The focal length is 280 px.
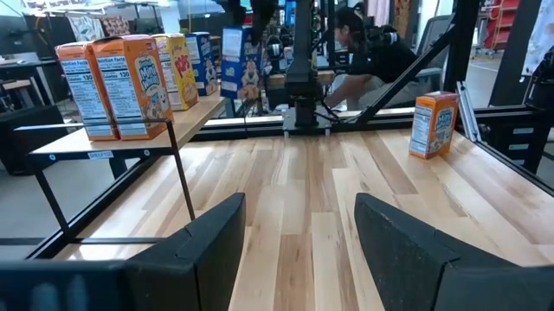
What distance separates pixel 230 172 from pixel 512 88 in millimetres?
3386

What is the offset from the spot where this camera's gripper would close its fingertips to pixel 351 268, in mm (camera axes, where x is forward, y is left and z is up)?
(220, -76, -111)

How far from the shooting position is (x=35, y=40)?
12.356 feet

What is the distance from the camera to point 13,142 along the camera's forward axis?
8.830ft

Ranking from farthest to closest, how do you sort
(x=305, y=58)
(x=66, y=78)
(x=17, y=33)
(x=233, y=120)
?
(x=17, y=33) > (x=233, y=120) > (x=305, y=58) > (x=66, y=78)

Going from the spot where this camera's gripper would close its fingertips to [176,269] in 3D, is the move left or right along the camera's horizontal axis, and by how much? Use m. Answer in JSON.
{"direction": "left", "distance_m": 0.029}

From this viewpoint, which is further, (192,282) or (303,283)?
(303,283)

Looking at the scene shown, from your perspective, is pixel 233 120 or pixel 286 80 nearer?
pixel 286 80

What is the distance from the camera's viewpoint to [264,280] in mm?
325

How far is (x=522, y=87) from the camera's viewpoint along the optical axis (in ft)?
8.754

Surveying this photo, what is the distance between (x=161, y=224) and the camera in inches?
17.35

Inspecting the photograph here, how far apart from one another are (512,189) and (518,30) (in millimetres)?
3288

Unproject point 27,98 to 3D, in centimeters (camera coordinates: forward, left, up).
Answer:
(319.6, 290.2, 68.4)

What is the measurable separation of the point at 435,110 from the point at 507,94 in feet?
10.488

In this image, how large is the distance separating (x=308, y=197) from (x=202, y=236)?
41.4cm

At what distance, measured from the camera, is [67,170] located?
9.215 feet

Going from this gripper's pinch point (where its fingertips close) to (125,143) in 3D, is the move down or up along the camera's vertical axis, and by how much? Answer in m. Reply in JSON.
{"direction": "up", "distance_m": 0.037}

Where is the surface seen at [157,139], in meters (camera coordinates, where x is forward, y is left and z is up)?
(0.360, 0.157, 0.024)

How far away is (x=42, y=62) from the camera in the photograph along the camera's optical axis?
3.487 meters

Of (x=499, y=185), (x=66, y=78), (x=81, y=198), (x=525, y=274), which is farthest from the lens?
(x=81, y=198)

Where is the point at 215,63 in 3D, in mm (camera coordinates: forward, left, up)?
(629, 142, 213)

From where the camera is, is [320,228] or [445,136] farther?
[445,136]

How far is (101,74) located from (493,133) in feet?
2.768

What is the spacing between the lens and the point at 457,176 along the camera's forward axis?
49.2cm

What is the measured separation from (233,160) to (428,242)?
590 millimetres

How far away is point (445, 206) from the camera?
419mm

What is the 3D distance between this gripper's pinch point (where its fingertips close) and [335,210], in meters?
0.340
